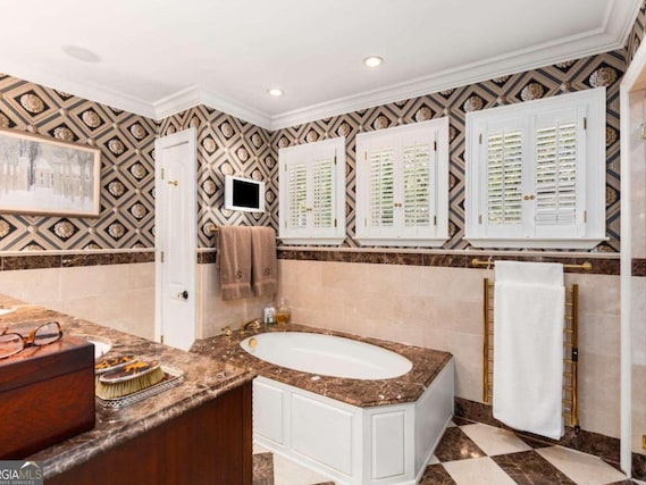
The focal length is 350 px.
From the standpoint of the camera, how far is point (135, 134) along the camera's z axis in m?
3.15

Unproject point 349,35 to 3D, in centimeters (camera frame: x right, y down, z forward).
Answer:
(16, -125, 212)

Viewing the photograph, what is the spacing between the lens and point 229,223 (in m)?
3.23

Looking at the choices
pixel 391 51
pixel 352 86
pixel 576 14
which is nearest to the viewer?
pixel 576 14

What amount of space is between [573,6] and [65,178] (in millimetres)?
3465

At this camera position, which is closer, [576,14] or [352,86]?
[576,14]

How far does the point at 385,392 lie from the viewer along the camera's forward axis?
6.50 ft

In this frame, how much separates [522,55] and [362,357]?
98.4 inches

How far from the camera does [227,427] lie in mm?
1045

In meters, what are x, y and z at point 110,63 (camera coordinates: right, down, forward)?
(-1.47, -1.25, 2.49)

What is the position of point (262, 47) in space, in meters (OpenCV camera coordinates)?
(-0.38, -1.25, 2.26)

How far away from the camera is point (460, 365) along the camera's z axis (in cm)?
260

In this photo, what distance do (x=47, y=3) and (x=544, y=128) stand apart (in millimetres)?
2956

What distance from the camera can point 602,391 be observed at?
83.1 inches

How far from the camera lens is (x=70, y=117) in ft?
9.02

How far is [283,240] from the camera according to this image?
3.60 metres

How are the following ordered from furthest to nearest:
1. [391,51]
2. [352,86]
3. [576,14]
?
1. [352,86]
2. [391,51]
3. [576,14]

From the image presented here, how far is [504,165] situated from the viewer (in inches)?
94.3

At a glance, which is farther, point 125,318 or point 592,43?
point 125,318

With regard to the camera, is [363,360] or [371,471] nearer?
[371,471]

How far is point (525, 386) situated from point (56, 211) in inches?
138

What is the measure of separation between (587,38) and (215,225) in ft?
9.63

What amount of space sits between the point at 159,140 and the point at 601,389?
3878mm
